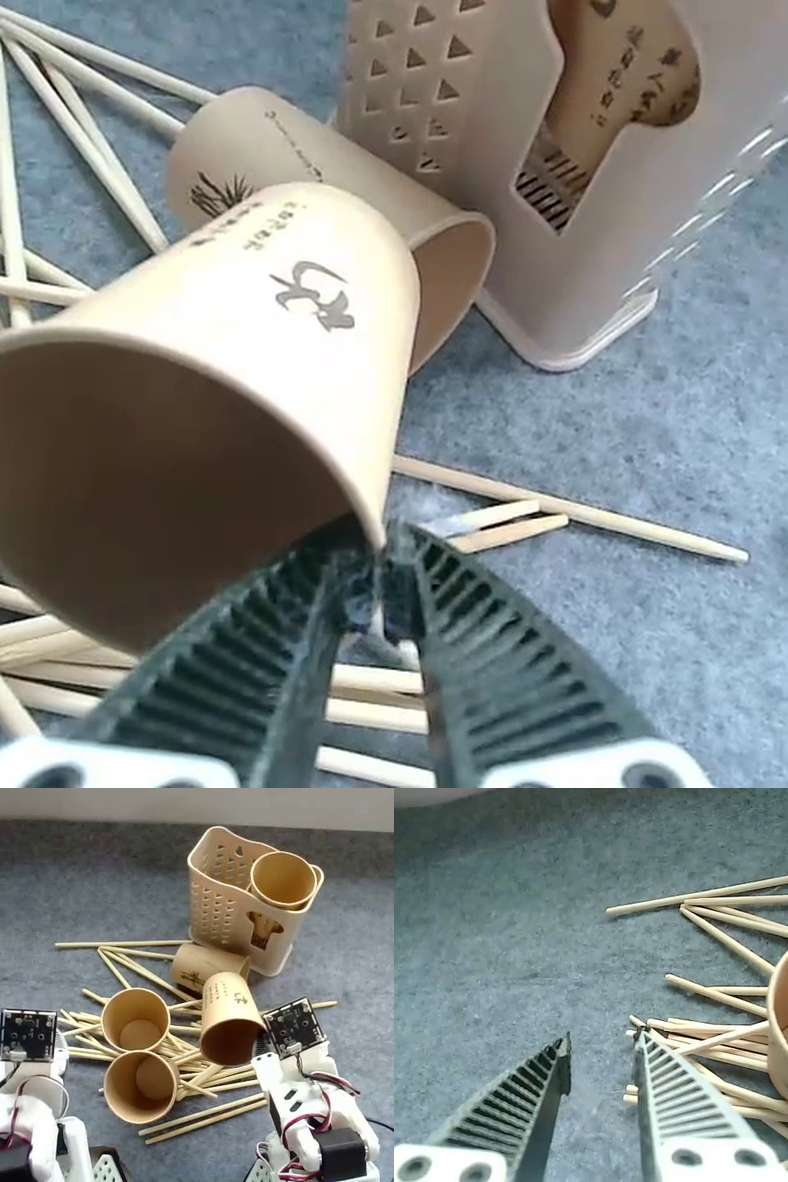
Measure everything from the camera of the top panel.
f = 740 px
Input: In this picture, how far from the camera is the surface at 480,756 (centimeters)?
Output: 7.7 centimeters
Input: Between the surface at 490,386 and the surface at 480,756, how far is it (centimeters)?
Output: 19.2 centimeters
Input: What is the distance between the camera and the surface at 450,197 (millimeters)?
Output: 260 millimeters
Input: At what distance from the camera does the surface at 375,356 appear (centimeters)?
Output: 12.9 centimeters
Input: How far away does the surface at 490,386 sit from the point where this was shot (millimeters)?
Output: 264 millimeters
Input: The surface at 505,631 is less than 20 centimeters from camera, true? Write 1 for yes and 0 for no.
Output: 1
